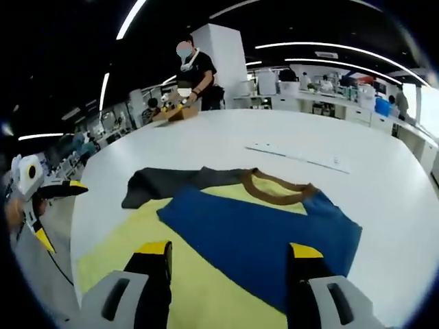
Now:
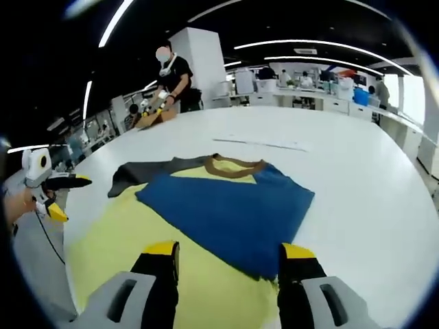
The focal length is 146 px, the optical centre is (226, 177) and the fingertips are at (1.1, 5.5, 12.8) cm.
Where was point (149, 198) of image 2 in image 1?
[174, 221]
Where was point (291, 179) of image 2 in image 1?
[340, 210]
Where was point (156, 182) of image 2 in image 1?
[182, 199]
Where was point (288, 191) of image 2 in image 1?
[339, 226]
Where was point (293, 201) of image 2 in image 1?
[344, 240]
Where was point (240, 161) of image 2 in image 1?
[284, 181]
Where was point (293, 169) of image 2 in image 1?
[334, 192]
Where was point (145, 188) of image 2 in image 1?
[168, 205]
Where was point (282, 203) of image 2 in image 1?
[335, 243]
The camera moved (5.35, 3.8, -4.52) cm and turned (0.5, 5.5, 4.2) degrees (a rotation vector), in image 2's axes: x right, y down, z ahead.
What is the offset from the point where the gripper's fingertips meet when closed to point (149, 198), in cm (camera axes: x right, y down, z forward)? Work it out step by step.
Same point in image 1: (174, 221)
Lens distortion: large, but it has little effect on this depth
With the camera's turn undone = (174, 221) rotated by (-0.5, -5.5, -4.2) degrees = (161, 229)
Disparity in y = 229 − 198 = 31 px
Pixels from centre = 229 − 177 = 52 px
Depth = (focal length × move down − pixels from centre × move ahead) / disparity = (146 × 3.8 − 52 × (-4.52)) / 31 = (554.8 − (-235.04)) / 31 = 789.84 / 31 = 25.5 cm
Right of the camera ≈ -15.2 cm
Down from the camera ≈ 4.2 cm
From the fingertips = (right, down, depth) − fingertips = (-15.2, 4.2, 25.5) − (1.1, 5.5, 12.8) = (-16.3, -1.3, 12.7) cm
Between the fingers? no
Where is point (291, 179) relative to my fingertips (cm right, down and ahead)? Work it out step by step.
Same point in image 1: (340, 210)
Lens distortion: too large to triangulate
Depth ≈ 23.4 cm
Right of the camera ≈ 11.1 cm
Down from the camera ≈ 0.4 cm
From the fingertips = (right, down, depth) − fingertips = (11.1, 0.4, 23.4) − (1.1, 5.5, 12.8) = (10.0, -5.1, 10.6) cm
Between the fingers? no
